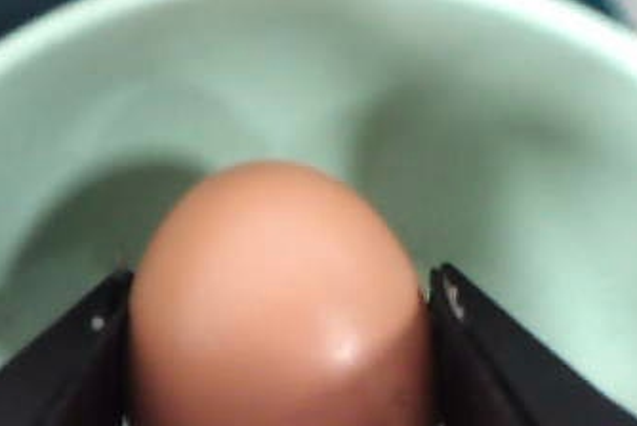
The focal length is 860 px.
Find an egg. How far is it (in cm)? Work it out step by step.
Position in the image: (285, 365)
Edges: (128, 355), (431, 355)
Apparent span = 431 − 128 = 303 px
Physical span ≈ 3.8 cm
Distance = focal length × physical span ÷ apparent span = 860 × 3.8 ÷ 303 = 10.8 cm
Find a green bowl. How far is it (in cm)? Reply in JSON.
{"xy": [538, 151], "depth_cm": 12.8}
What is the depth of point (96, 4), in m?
0.102
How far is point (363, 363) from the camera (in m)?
0.101
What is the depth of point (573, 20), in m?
0.104
